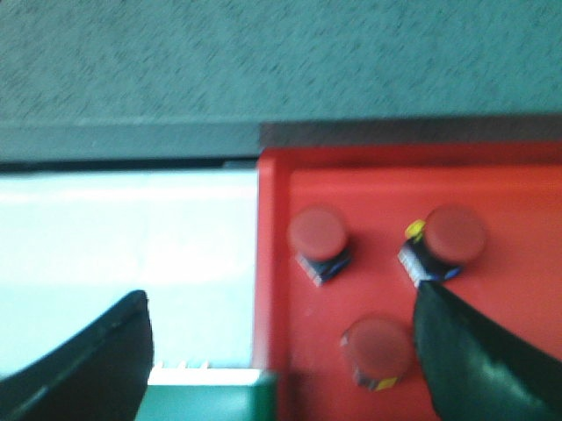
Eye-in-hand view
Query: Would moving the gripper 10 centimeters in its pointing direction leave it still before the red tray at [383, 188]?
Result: Yes.
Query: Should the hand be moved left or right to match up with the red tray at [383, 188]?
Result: Right.
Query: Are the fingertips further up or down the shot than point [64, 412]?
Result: Up.
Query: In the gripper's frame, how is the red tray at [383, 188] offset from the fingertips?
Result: Right 8.5 centimeters, down 4.4 centimeters, forward 23.9 centimeters.
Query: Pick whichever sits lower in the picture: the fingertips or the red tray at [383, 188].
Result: The fingertips.
